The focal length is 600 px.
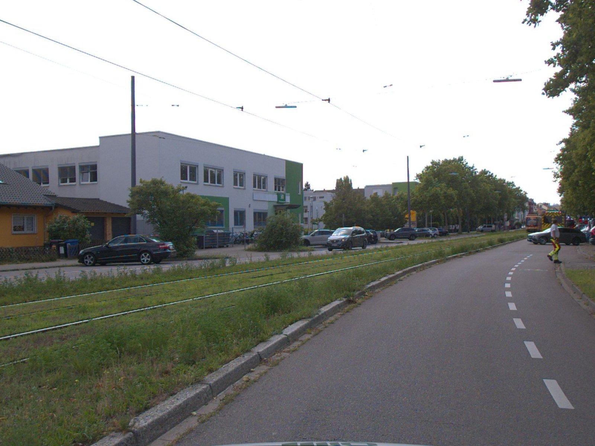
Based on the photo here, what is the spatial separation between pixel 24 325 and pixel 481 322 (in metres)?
7.28

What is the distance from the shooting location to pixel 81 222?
117 feet

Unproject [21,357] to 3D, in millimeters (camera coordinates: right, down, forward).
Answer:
(-3205, 1491, 6975)

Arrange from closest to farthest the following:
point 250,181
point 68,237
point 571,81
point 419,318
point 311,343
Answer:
point 311,343
point 419,318
point 571,81
point 68,237
point 250,181

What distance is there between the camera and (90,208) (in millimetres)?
42807

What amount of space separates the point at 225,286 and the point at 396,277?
4.89 metres

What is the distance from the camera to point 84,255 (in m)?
29.8

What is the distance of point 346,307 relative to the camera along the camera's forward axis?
10861mm

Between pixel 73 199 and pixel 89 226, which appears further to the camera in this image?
pixel 73 199

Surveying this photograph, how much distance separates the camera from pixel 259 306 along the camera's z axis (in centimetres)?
866

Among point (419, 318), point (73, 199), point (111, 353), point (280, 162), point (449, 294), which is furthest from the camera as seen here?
point (280, 162)

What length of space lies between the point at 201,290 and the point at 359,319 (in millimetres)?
6015

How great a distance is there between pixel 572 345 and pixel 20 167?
5718 centimetres

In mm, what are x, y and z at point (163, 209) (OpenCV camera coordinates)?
(-7849, -745, 35280)

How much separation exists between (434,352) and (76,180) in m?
51.0

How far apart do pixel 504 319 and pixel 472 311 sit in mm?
805

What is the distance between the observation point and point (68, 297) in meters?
14.3

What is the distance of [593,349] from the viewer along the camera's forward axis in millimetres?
7474

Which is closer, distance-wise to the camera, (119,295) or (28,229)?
(119,295)

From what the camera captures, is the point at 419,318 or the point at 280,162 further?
the point at 280,162

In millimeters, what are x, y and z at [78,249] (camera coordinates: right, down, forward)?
(-12797, 1479, 35031)

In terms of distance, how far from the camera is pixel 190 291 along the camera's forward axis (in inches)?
574

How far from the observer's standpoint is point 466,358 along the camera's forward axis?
22.8 feet
